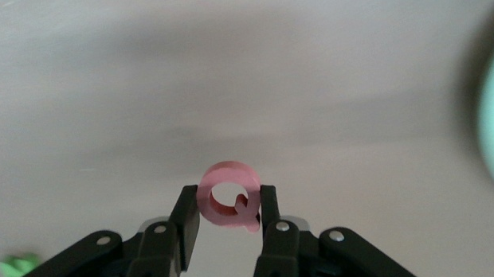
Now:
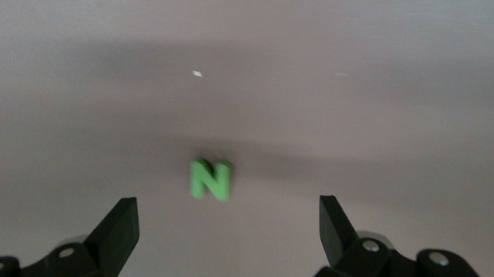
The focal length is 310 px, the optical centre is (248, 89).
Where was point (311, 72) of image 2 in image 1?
[60, 172]
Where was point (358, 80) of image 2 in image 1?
[99, 171]
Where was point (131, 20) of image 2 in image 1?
out of view
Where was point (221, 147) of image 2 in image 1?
[19, 243]
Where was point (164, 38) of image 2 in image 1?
out of view
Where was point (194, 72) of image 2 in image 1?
out of view
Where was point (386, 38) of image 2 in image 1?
[105, 133]
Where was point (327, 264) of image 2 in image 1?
on the gripper
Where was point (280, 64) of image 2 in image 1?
[34, 171]
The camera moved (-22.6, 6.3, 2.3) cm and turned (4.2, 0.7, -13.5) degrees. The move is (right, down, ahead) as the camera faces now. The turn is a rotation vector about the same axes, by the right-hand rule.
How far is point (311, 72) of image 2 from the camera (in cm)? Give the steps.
Same point in image 1: (60, 172)
Lens distortion: small
With the camera's turn undone = (60, 172) rotated by (-4.2, -0.7, 13.5) degrees = (34, 149)
Disparity in x = 34 − 311 = -277 px
Pixels from centre = 34 − 248 = -214 px
Depth = (focal length × move right − pixels from centre × move ahead) ÷ disparity = (310 × (-22.6) − (-214) × 2.3) ÷ (-277) = (-7006 − (-492.2)) ÷ (-277) = -6513.8 ÷ (-277) = 23.5 cm
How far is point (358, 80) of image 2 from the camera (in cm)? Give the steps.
Same point in image 1: (99, 171)
Lens distortion: small
With the camera's turn undone = (99, 171) rotated by (-4.2, -0.7, 13.5) degrees = (73, 157)
Disparity in x = 73 − 358 = -285 px
Pixels from centre = 73 − 248 = -175 px
Depth = (focal length × move right − pixels from centre × move ahead) ÷ disparity = (310 × (-22.6) − (-175) × 2.3) ÷ (-285) = (-7006 − (-402.5)) ÷ (-285) = -6603.5 ÷ (-285) = 23.2 cm
